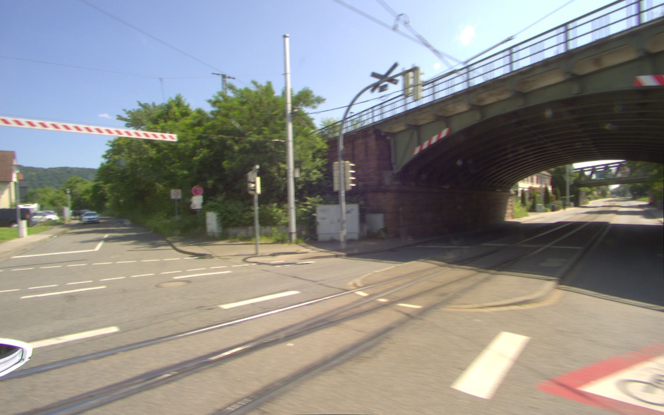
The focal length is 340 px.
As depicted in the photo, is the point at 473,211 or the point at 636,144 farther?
the point at 473,211

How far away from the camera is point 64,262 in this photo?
11.6m

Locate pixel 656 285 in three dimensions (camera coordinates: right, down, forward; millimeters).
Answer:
(6401, 1369, 6707)

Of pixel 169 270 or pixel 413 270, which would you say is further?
pixel 169 270

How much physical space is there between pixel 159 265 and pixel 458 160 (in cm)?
1657

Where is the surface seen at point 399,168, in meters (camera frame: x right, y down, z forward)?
(3.51, -2.30, 17.89)

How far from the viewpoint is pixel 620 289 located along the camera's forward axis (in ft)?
20.9

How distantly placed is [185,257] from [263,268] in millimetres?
4209

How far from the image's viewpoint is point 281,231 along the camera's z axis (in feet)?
57.2

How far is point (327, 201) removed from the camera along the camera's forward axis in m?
19.5

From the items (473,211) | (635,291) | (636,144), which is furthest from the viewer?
(473,211)

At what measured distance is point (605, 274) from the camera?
779cm

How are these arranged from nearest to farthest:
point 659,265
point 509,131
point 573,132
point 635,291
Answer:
point 635,291, point 659,265, point 509,131, point 573,132

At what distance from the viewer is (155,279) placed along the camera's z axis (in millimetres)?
8482

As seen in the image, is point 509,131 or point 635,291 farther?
point 509,131

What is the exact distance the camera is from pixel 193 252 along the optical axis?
13543 mm

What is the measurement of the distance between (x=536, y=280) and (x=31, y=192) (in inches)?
3687

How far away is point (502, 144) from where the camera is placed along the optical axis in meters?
19.3

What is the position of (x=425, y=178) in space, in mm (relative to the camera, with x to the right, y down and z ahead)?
(5635, -2048, 20444)

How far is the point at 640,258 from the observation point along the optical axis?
10.2m

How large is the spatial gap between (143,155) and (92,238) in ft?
55.0

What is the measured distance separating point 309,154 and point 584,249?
14.4 m

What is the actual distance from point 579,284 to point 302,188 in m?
14.4
